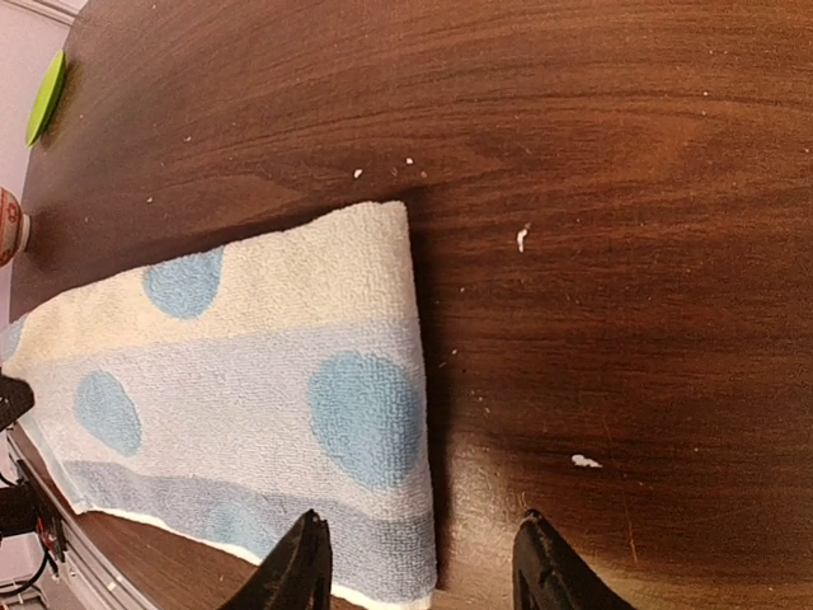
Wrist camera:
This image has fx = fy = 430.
How far is the towel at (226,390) laterally from where the fingertips are? Answer in meters. -> 0.077 m to the left
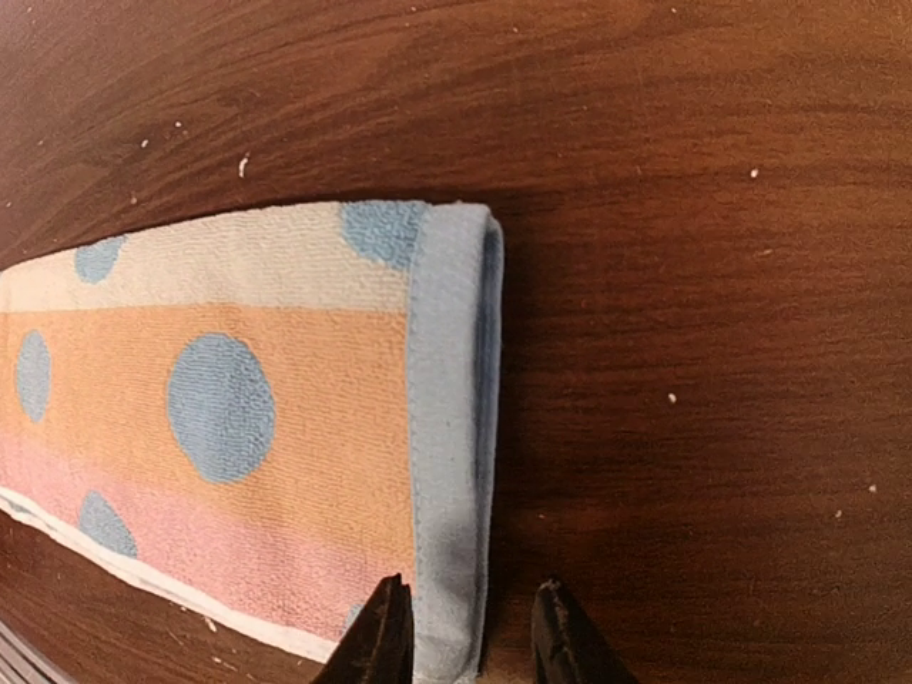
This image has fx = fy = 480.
How far is the towel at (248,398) laterally from where the fingertips are? Answer in meters. -> 0.060 m to the left
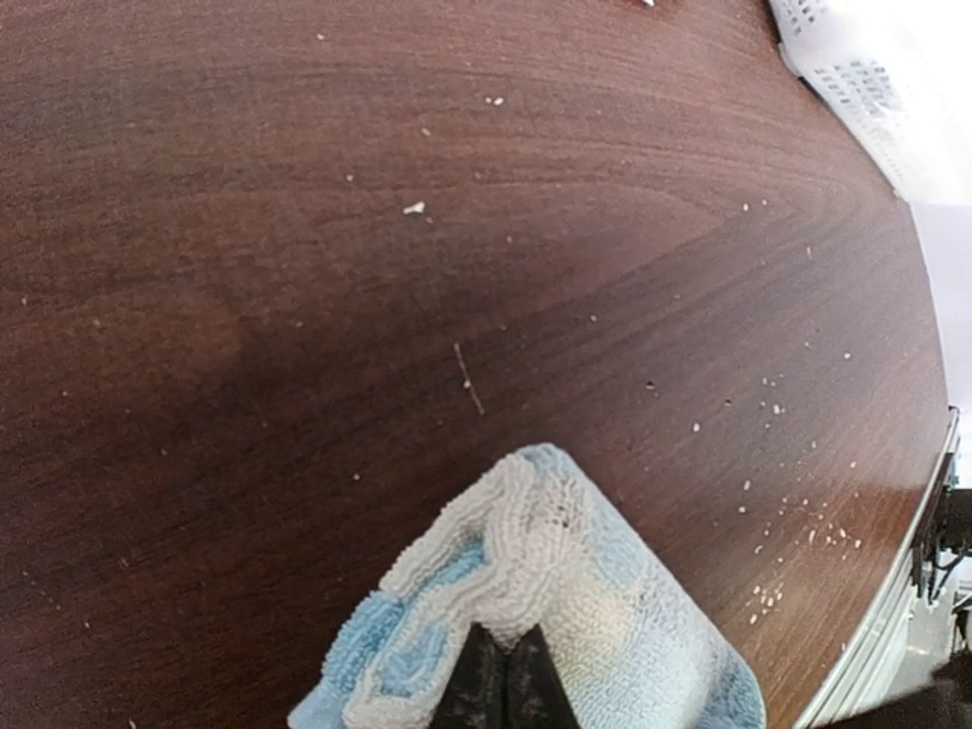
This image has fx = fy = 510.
How far is the towel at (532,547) laterally from where the fingertips are? Answer in meters. -> 0.005 m to the right
